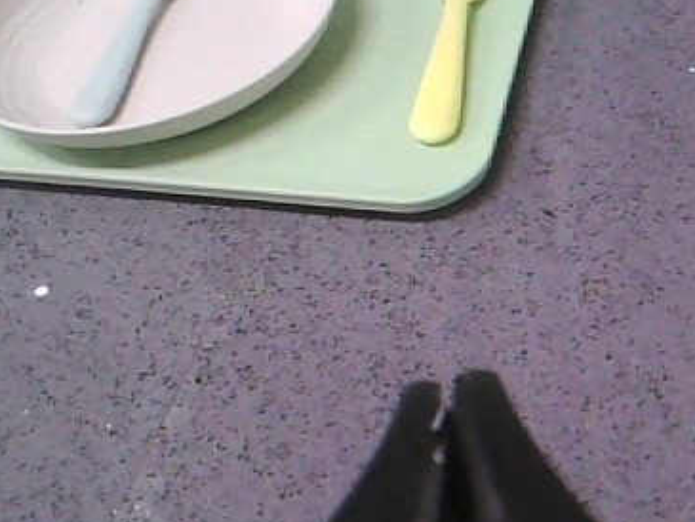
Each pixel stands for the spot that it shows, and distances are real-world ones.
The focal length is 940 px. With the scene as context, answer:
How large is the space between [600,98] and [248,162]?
16.4 centimetres

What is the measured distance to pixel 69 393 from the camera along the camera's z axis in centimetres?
36.7

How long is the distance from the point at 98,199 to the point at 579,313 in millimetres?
223

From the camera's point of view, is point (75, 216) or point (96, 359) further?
point (75, 216)

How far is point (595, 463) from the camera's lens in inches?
12.06

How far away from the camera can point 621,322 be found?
0.339 metres

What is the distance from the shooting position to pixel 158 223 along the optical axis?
41.9 cm

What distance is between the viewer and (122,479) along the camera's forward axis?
338mm

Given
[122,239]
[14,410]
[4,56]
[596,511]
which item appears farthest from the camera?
[4,56]

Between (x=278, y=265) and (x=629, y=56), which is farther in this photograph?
(x=629, y=56)

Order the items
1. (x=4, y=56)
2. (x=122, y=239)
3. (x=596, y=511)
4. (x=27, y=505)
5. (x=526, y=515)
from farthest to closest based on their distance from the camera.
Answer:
(x=4, y=56), (x=122, y=239), (x=27, y=505), (x=596, y=511), (x=526, y=515)

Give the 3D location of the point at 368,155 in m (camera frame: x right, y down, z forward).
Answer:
(0.009, -0.047, 0.419)

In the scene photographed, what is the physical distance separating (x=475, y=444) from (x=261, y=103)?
0.378 metres

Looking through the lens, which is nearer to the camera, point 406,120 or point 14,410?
point 14,410

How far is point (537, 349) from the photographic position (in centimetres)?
33.9

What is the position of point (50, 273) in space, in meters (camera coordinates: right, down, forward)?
(-0.123, 0.004, 0.410)

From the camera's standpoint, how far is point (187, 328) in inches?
14.85

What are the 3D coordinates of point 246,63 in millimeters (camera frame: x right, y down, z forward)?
(-50, -99, 472)

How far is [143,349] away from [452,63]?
191 mm

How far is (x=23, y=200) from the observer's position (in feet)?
1.455

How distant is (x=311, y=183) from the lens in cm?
41.4

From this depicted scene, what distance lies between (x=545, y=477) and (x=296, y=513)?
0.785 ft

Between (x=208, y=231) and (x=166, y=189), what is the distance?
2.9cm
